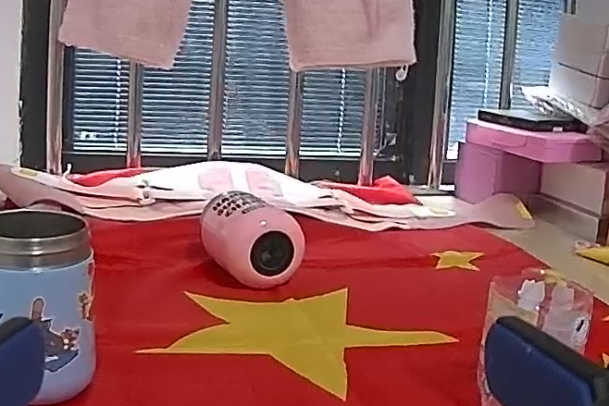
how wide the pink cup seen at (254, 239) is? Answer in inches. Roughly 3.0 in.
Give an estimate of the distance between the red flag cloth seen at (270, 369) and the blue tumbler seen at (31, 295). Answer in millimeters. Roughly 187 mm.
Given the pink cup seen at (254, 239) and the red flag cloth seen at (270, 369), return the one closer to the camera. The red flag cloth.
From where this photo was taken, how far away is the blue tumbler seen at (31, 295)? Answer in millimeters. Roughly 388 mm.
